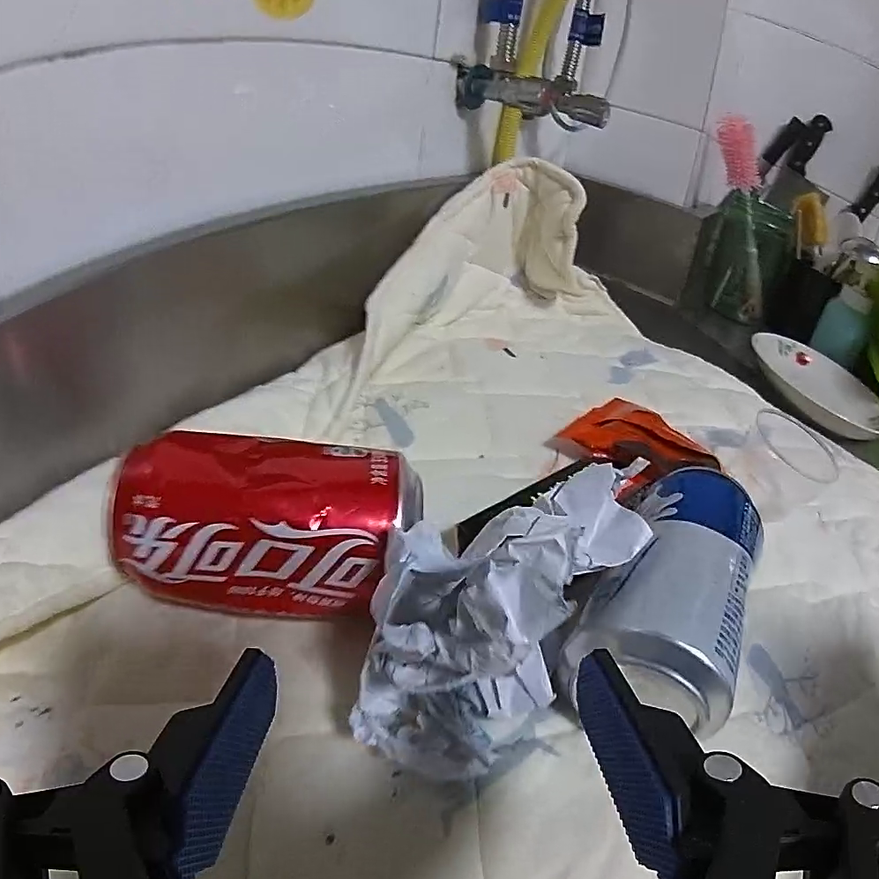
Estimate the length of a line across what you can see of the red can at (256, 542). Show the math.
Actual size: about 6.6 cm
Edge pixels: (248, 616), (269, 437)
Size in the image = sqrt((269 - 248)^2 + (616 - 437)^2) = 180 px
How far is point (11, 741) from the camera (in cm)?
14.9
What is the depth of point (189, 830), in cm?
6.6
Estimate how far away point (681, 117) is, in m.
0.457
